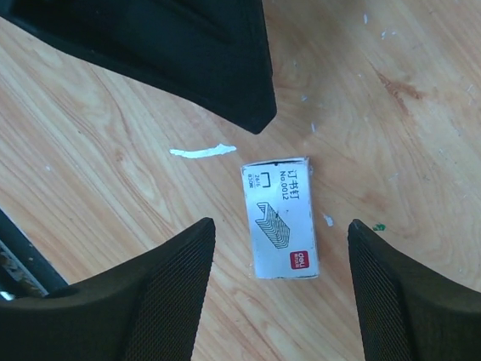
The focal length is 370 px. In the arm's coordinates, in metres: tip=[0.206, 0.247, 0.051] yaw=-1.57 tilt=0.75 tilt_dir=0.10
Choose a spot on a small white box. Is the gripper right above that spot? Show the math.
Small white box: pixel (276, 179)
Going straight down, the gripper lands at: (285, 217)
Gap right in the picture ≈ -0.004 m
Gap up in the picture ≈ 0.017 m
Picture right, in the arm's axes = (cos(yaw), sin(yaw)) = (cos(-1.57), sin(-1.57)) = (0.001, -1.000)
Picture up, in the arm's axes = (-sin(yaw), cos(yaw)) = (1.000, 0.001)
Move = gap right × picture right + gap up × picture up = -0.004 × (0.001, -1.000) + 0.017 × (1.000, 0.001) = (0.017, 0.004) m
New position = tip + move = (0.206, 0.247) + (0.017, 0.004) = (0.223, 0.251) m
Length of the move = √(0.017² + 0.004²) = 0.017 m
Lined up (within 0.02 m)? 0.017 < 0.02, so yes
